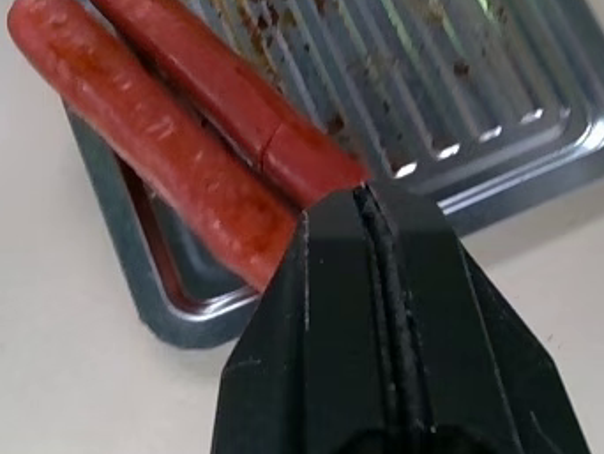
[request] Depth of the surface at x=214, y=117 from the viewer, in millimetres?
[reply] 164
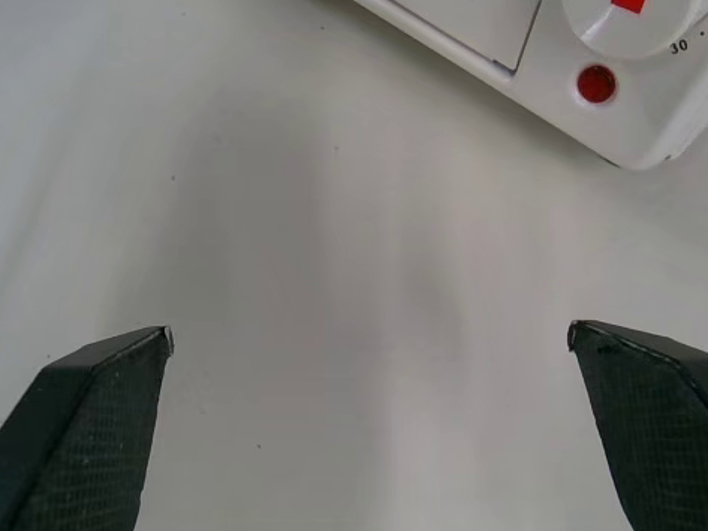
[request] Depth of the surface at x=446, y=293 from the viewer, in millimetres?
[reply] 189
